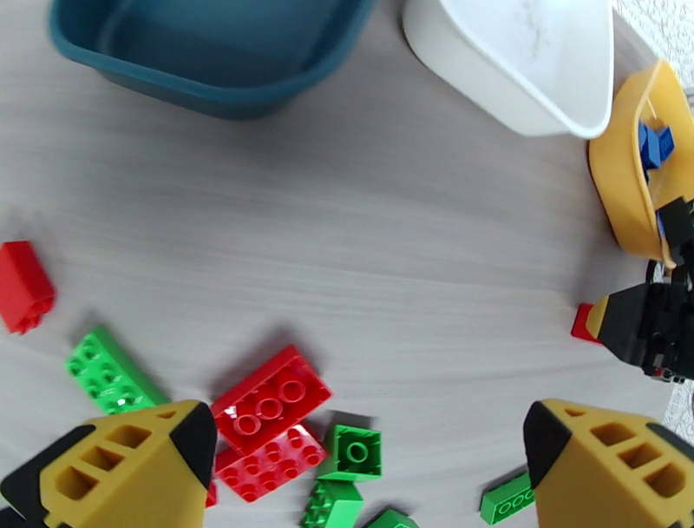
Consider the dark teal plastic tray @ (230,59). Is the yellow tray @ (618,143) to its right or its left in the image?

right

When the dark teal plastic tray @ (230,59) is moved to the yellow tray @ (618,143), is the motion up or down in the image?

down

